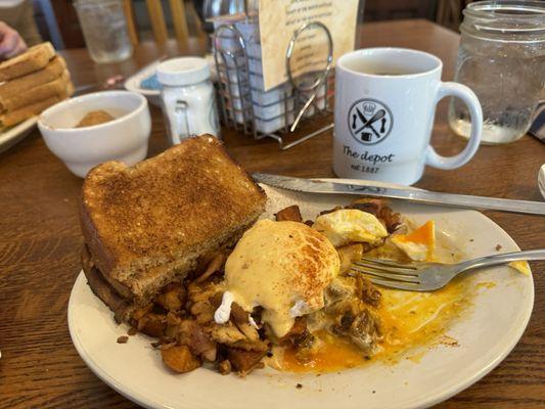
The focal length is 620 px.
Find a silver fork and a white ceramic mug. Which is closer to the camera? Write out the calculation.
Silver fork: at (430, 270), depth ≈ 37.2 cm
White ceramic mug: at (394, 115), depth ≈ 42.8 cm
Comparison: 37.2 < 42.8
Closer: silver fork
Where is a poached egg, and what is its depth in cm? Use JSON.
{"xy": [279, 273], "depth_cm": 34.2}
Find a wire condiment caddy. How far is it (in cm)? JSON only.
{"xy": [276, 100], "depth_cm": 52.0}
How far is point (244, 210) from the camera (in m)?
0.400
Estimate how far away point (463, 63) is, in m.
0.502
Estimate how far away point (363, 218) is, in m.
0.392
